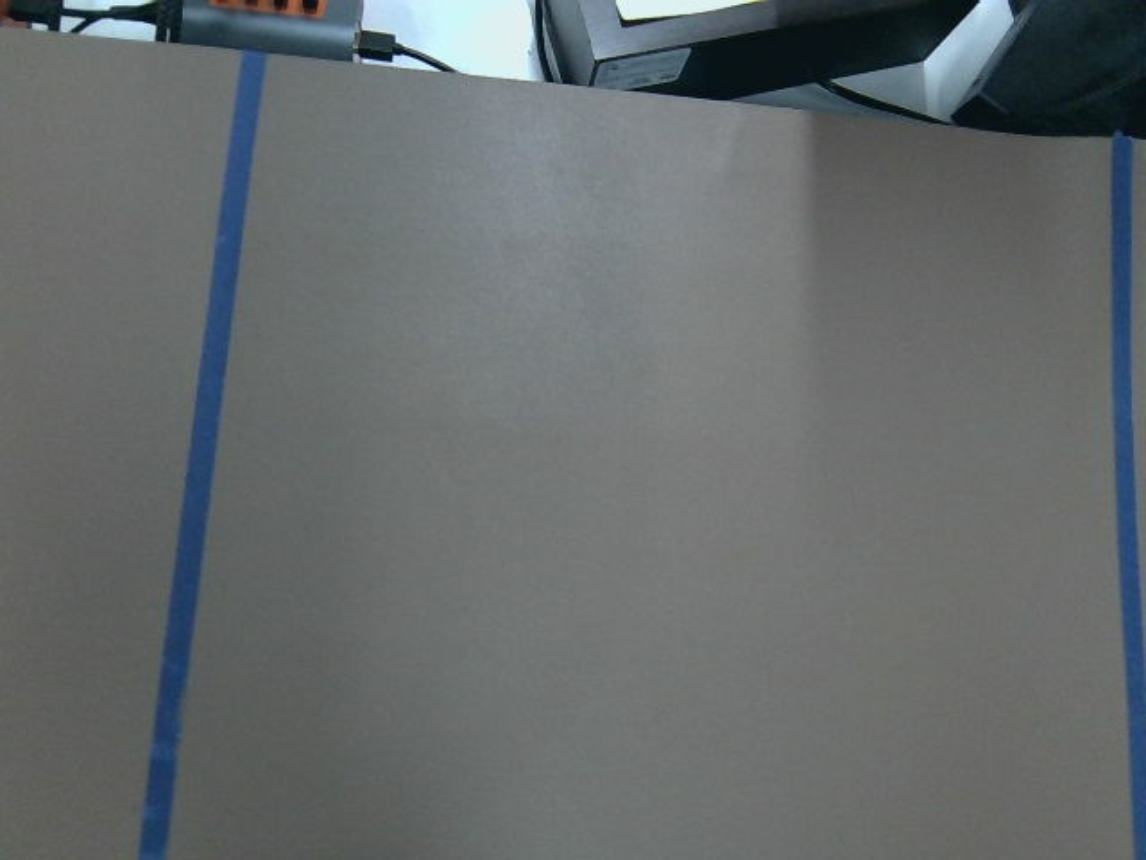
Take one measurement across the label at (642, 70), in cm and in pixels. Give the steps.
True size: about 5.2 cm
Edge pixels: (592, 79), (684, 64)
Size in pixels = sqrt((684 - 592)^2 + (79 - 64)^2) = 93 px
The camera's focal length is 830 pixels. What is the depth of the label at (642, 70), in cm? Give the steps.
Distance from the camera = focal length * true size / size in pixels = 830 * 5.2 / 93 = 46.4 cm
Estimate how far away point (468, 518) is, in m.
0.335
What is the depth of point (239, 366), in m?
0.331
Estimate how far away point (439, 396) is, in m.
0.341
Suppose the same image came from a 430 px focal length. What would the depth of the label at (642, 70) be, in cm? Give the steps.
Distance from the camera = focal length * true size / size in pixels = 430 * 5.2 / 93 = 24.0 cm
